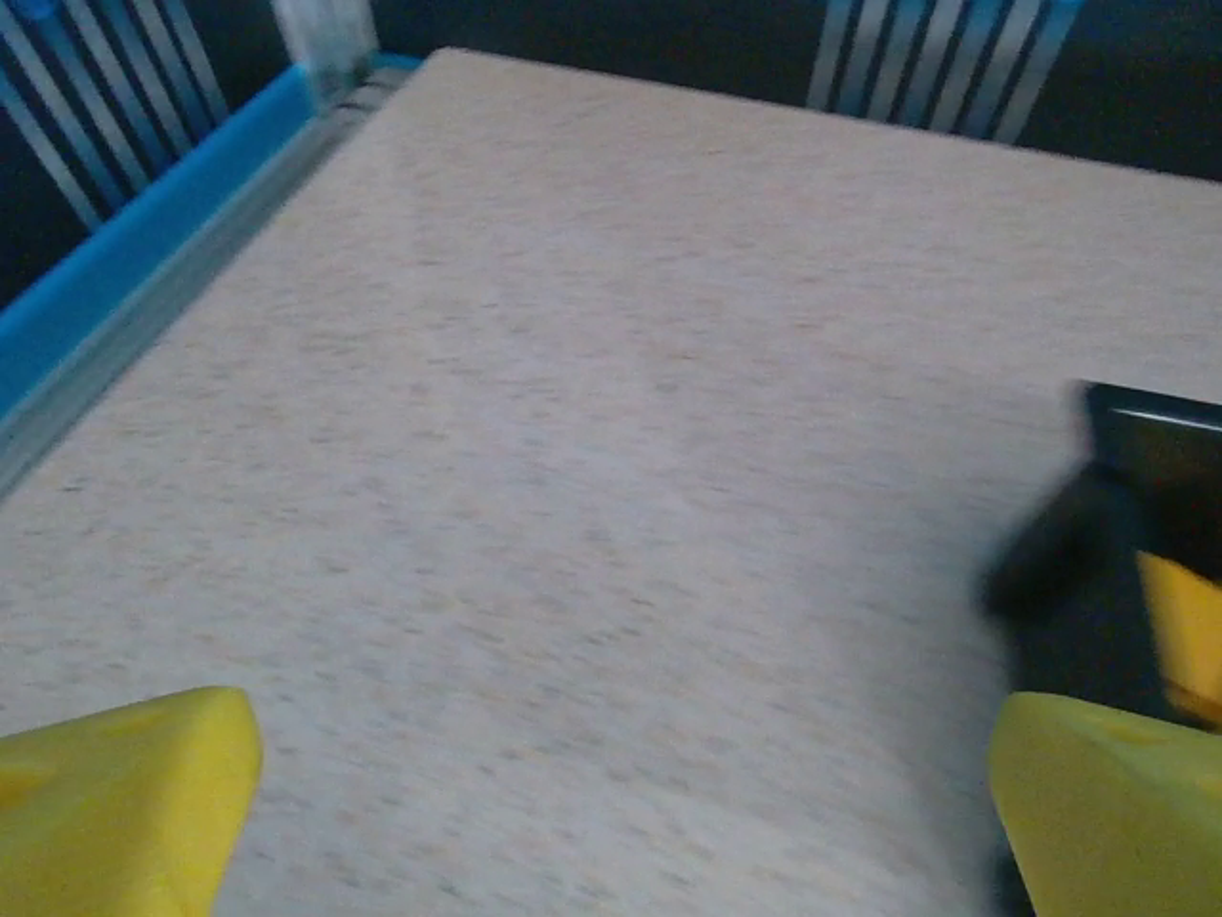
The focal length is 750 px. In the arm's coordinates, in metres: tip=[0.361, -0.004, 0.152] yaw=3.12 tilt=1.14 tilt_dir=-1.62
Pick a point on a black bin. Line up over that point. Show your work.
Black bin: at (1146, 430)
Spot straight below the gripper: (593, 897)
Offset right in the image ≈ 0.153 m
Offset up in the image ≈ 0.106 m
Image right, in the arm's axes = (cos(yaw), sin(yaw)) = (cos(3.12), sin(3.12)) = (-1.000, 0.022)
Image up, in the arm's axes = (-sin(yaw), cos(yaw)) = (-0.022, -1.000)
Move = offset right × image right + offset up × image up = 0.153 × (-1.000, 0.022) + 0.106 × (-0.022, -1.000) = (-0.155, -0.103) m
Goal = tip + move = (0.361, -0.004) + (-0.155, -0.103) = (0.206, -0.107) m
Distance to move = √((-0.155)² + (-0.103)²) = 0.186 m
Lined up before the move (within 0.02 m)? 0.186 ≥ 0.02, so no
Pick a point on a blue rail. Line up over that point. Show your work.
Blue rail: at (134, 251)
Spot straight below the gripper: (593, 897)
Offset right in the image ≈ -0.257 m
Offset up in the image ≈ 0.302 m
Image right, in the arm's axes = (cos(yaw), sin(yaw)) = (cos(3.12), sin(3.12)) = (-1.000, 0.022)
Image up, in the arm's axes = (-sin(yaw), cos(yaw)) = (-0.022, -1.000)
Move = offset right × image right + offset up × image up = -0.257 × (-1.000, 0.022) + 0.302 × (-0.022, -1.000) = (0.250, -0.308) m
Goal = tip + move = (0.361, -0.004) + (0.250, -0.308) = (0.611, -0.312) m
Distance to move = √(0.250² + (-0.308)²) = 0.397 m
Lined up before the move (within 0.02 m)? 0.397 ≥ 0.02, so no
